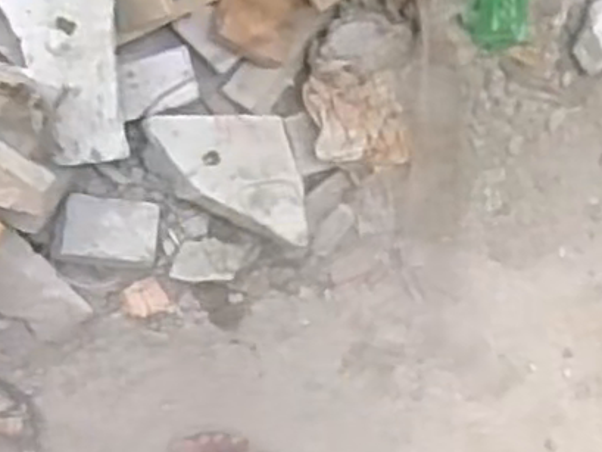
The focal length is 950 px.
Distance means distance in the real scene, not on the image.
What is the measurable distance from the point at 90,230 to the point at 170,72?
213 millimetres

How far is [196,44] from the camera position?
46.65 inches

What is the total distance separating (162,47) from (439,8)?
1.132 ft

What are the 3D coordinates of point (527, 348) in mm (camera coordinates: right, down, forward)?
(294, 162, 1291)

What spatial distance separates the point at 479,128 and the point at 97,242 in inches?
20.04

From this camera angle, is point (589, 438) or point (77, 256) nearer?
point (77, 256)

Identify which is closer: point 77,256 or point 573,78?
point 77,256

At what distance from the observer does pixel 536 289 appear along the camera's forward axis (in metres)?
1.30

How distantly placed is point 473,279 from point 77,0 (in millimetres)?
610

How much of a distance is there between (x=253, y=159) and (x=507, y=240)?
359mm

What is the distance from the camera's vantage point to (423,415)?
1.26 meters

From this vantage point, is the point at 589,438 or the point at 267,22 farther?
the point at 589,438

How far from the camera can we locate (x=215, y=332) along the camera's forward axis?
1.21m

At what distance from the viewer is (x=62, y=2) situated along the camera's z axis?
1.04 meters

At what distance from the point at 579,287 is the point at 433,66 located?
1.167 ft

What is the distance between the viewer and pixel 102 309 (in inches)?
46.17

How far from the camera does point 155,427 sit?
1.21m

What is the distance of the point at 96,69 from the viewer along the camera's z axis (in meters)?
1.05

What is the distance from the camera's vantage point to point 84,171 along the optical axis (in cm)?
117.9

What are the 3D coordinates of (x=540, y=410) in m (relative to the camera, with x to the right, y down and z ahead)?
(0.313, 0.245, 1.294)

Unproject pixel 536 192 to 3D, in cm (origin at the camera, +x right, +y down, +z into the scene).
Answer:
(30.0, -4.1, 128.9)
